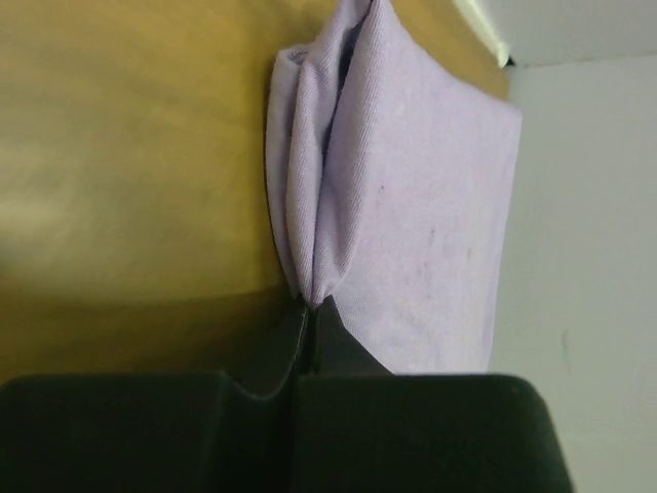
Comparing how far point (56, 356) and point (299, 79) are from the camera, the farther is point (299, 79).
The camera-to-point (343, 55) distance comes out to 14.0 cm.
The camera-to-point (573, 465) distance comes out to 37.4 cm.
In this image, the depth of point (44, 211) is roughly 8.1 cm.
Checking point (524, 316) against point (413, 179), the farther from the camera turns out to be point (524, 316).
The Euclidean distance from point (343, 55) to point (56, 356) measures 12.3 cm.
